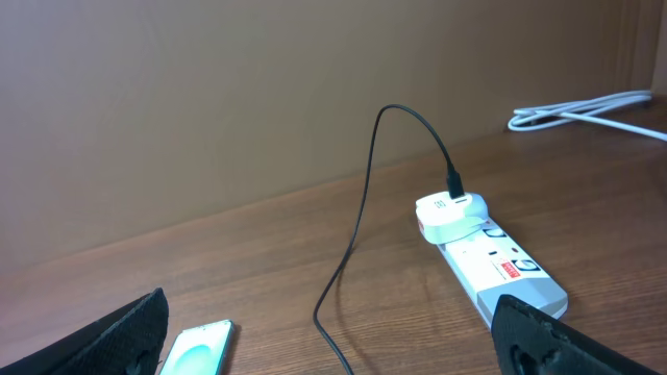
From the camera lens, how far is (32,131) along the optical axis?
0.586 m

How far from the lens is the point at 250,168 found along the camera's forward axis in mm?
622

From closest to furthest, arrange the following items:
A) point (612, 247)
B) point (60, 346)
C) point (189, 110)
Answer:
point (60, 346) < point (612, 247) < point (189, 110)

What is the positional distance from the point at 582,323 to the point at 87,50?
717 millimetres

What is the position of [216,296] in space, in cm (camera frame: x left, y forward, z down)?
(14.4, 42.5, 13.8)

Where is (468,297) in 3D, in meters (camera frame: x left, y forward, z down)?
(-0.128, 0.310, 0.102)

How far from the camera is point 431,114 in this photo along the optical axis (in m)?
0.584

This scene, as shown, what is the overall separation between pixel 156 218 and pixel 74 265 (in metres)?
0.174

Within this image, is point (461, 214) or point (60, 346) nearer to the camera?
point (60, 346)

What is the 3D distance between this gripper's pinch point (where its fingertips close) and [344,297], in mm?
275

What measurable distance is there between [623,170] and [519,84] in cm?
22.3

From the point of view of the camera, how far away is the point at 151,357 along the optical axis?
0.087 m

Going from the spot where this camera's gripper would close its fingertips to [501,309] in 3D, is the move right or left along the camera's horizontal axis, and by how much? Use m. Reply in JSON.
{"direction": "right", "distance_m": 0.046}

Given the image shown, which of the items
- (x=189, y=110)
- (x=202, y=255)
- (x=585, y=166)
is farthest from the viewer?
(x=189, y=110)

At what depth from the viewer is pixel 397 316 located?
1.033 feet

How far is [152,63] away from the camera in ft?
1.774

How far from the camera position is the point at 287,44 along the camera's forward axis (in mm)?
532

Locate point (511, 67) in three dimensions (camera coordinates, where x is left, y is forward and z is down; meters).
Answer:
(-0.297, 0.551, -0.197)

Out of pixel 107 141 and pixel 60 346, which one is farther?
pixel 107 141

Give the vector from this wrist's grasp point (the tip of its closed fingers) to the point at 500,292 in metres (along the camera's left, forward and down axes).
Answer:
(-0.140, 0.180, 0.051)

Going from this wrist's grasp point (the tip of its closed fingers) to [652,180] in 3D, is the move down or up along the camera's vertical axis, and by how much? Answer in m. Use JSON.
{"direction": "up", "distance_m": 0.042}

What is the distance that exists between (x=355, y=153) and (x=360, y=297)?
0.316m

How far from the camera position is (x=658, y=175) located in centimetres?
37.7

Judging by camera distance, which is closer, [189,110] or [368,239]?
[368,239]

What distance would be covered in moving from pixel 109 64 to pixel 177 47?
0.117m

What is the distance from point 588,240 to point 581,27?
386 millimetres

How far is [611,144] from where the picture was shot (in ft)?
1.507
